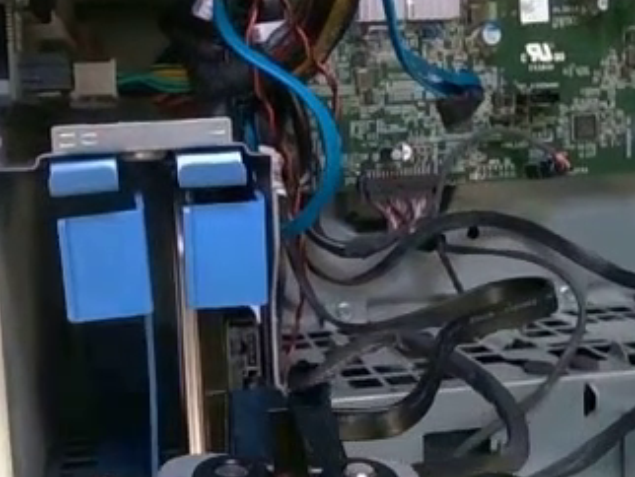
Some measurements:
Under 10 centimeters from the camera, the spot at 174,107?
no
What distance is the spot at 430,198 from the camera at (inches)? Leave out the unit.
14
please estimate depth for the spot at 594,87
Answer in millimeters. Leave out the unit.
362
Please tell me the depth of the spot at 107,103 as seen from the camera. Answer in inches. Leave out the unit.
9
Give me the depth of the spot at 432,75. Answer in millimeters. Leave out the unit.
341
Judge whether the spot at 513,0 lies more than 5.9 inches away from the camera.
yes
